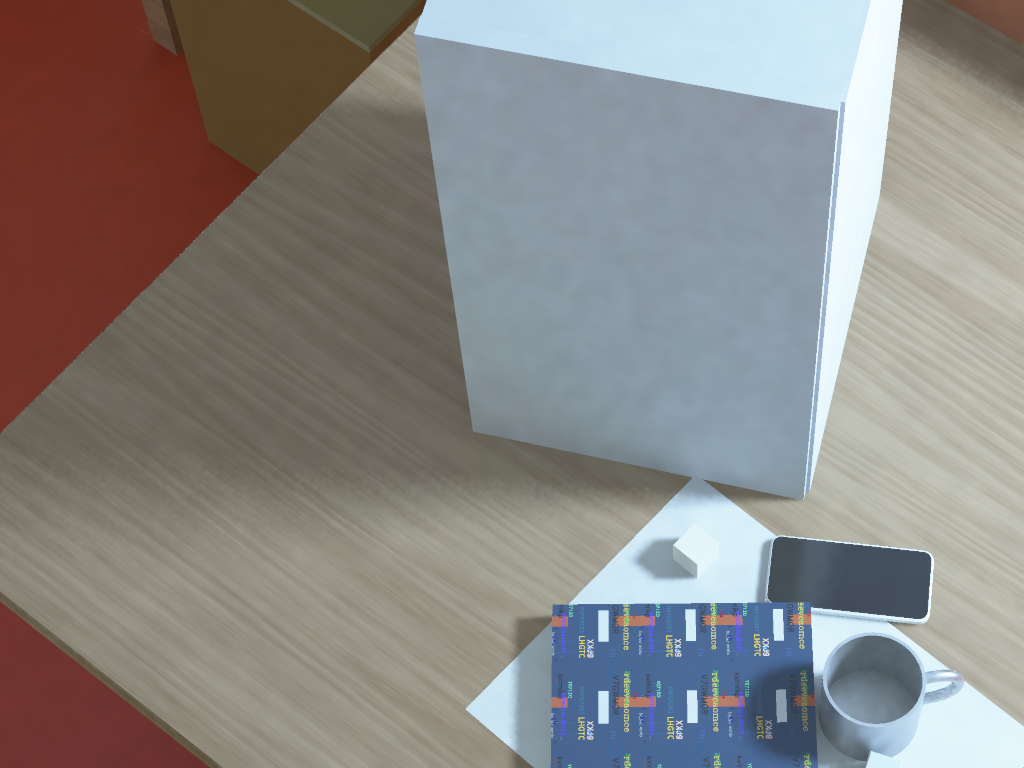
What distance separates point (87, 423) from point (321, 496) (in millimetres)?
241

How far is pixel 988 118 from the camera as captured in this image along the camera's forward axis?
253.7 centimetres

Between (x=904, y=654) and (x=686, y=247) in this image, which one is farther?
(x=904, y=654)

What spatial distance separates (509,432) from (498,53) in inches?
23.17

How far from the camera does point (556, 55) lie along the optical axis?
1.853 m

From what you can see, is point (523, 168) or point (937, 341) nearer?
point (523, 168)

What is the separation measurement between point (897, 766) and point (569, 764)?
27.9cm

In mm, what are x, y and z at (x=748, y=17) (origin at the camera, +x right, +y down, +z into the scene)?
(172, -266, 1861)

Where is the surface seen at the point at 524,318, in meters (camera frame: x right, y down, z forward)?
(0.011, -0.056, 2.188)

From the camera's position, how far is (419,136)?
2566 millimetres

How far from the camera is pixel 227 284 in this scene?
8.178ft

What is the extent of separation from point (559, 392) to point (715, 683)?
29.2 cm

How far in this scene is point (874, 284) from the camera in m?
2.450

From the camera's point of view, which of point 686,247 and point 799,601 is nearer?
point 686,247

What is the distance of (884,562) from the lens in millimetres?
2296

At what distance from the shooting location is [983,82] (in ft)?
8.396

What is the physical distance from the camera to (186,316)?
97.52 inches
